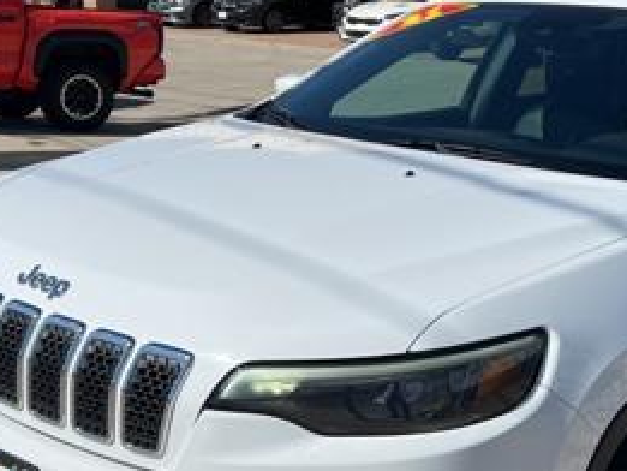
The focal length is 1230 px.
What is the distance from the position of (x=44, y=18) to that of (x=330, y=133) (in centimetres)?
919

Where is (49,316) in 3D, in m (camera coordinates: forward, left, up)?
(2.53, 0.53, -0.16)

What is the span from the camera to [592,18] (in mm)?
3764

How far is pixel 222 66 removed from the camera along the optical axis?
2117 cm

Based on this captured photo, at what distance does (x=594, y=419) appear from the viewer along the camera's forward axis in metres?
2.35

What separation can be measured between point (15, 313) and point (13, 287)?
7cm

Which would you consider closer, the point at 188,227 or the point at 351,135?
the point at 188,227

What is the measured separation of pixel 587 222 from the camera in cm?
272

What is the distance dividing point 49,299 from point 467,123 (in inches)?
59.9

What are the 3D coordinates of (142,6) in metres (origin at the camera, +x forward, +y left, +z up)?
(32.95, 4.50, 6.10)

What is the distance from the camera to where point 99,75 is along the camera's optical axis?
12750mm

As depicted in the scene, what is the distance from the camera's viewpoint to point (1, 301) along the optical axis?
2663 millimetres

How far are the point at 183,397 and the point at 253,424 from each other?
0.48 ft

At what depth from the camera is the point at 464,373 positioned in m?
2.24

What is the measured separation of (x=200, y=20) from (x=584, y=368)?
95.0ft

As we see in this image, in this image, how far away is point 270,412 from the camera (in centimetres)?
224

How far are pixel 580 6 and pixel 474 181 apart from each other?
1.10 metres

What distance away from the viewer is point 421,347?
2.23 metres

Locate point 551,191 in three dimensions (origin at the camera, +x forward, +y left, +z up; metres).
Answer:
(2.95, -0.58, 0.11)
